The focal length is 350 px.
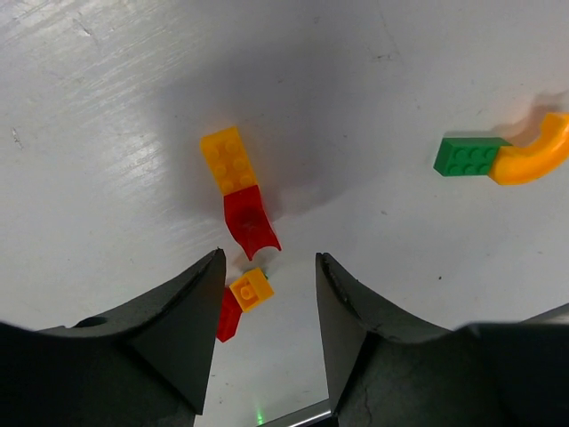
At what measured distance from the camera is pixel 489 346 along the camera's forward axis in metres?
0.04

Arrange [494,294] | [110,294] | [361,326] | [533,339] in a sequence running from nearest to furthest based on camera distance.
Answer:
[533,339] < [361,326] < [110,294] < [494,294]

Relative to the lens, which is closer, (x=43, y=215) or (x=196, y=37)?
(x=196, y=37)

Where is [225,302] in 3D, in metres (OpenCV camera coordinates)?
(-0.031, 0.046, 0.184)

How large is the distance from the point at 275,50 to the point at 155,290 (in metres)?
0.09

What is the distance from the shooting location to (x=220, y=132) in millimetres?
141

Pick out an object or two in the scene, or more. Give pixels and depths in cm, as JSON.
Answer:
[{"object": "green brick", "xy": [468, 156], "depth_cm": 15.9}, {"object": "tiny orange brick", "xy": [252, 289], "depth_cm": 17.5}]

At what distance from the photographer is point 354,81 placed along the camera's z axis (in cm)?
13.9

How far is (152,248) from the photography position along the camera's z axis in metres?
0.17

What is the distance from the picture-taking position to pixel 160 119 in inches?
5.31

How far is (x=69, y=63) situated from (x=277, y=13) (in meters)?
0.07

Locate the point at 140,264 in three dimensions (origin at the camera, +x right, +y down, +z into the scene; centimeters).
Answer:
(-7.2, 2.5, 17.4)

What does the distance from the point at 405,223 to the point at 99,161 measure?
152 mm

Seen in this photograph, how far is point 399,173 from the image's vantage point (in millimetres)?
169

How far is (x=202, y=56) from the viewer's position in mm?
125

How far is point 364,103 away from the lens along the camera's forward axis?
0.15 metres

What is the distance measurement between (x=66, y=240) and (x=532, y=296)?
11.91 inches

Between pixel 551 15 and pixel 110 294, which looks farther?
pixel 110 294
